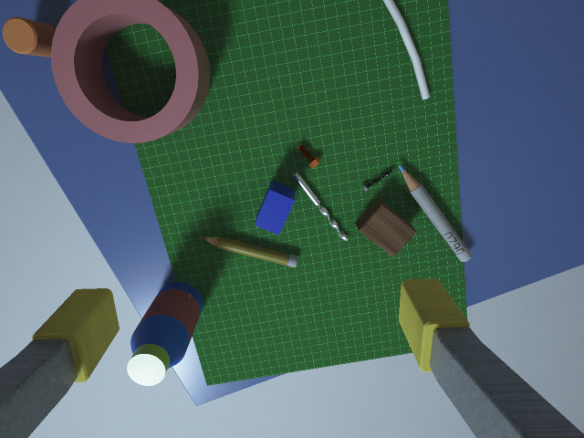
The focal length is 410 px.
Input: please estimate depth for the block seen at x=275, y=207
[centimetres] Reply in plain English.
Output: The block seen at x=275, y=207 is at a depth of 35.6 centimeters.
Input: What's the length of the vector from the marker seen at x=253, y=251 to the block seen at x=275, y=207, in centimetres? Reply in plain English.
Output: The distance from the marker seen at x=253, y=251 to the block seen at x=275, y=207 is 6.2 centimeters.
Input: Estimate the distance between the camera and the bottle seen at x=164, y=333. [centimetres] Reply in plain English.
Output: The range from the camera to the bottle seen at x=164, y=333 is 34.3 centimeters.
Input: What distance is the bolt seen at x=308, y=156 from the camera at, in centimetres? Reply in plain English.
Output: The camera depth at the bolt seen at x=308, y=156 is 37.3 centimeters.
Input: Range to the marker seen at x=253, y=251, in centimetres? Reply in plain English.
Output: In this image, the depth of the marker seen at x=253, y=251 is roughly 39.6 centimeters.
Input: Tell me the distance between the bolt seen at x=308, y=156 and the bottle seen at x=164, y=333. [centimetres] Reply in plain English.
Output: The direct distance between the bolt seen at x=308, y=156 and the bottle seen at x=164, y=333 works out to 19.6 centimeters.
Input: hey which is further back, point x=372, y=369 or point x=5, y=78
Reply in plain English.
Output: As for point x=372, y=369 and point x=5, y=78, the farther away is point x=372, y=369.
